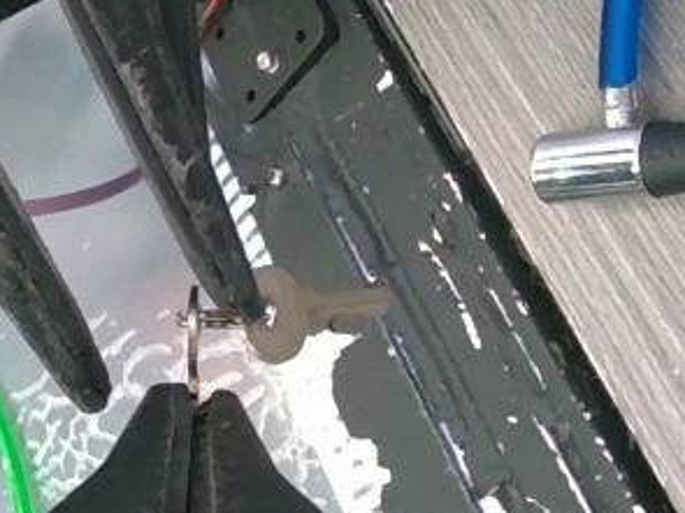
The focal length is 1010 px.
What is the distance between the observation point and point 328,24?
1.452 ft

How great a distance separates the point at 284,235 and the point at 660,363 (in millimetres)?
182

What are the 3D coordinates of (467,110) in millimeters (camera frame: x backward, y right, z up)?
(-400, 47, 56)

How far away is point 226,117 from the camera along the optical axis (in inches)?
19.19

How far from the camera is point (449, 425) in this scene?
1.325 feet

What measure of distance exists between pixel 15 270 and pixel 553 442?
282 millimetres

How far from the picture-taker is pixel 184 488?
9.8cm

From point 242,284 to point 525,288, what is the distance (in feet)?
0.857

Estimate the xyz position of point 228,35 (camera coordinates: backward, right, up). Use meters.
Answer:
(-0.484, -0.056, 0.106)

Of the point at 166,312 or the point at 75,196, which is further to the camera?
the point at 75,196

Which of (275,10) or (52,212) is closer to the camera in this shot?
(275,10)

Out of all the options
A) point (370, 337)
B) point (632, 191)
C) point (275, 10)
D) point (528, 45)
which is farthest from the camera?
point (275, 10)

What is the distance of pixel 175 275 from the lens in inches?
20.62

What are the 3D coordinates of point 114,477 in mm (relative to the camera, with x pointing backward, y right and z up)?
(-100, -23, -22)

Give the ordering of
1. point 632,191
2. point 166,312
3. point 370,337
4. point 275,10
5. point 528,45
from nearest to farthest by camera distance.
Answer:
point 632,191
point 528,45
point 370,337
point 275,10
point 166,312

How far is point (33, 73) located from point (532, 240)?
380mm

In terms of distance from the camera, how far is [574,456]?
14.52 inches

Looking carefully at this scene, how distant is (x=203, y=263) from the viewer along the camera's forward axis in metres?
0.135

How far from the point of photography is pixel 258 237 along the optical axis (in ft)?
1.563

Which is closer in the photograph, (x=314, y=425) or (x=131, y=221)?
(x=314, y=425)

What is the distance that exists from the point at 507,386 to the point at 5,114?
41.7cm

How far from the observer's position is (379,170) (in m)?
0.430

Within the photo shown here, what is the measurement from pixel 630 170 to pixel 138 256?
298 millimetres
